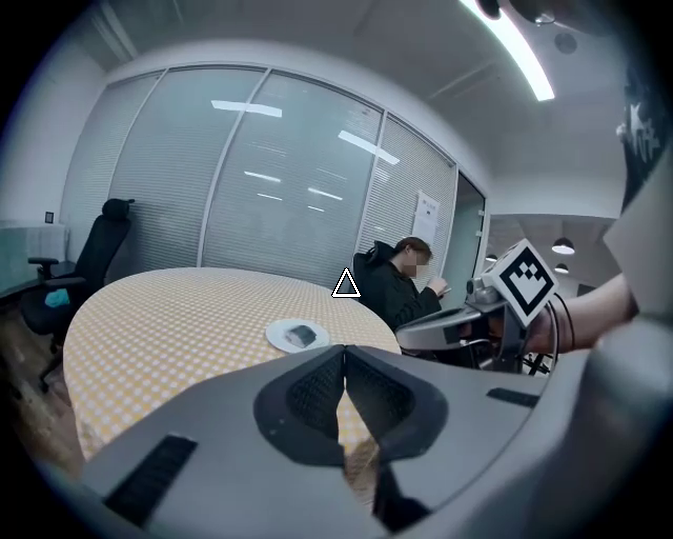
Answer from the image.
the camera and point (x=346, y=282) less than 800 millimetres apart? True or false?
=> False
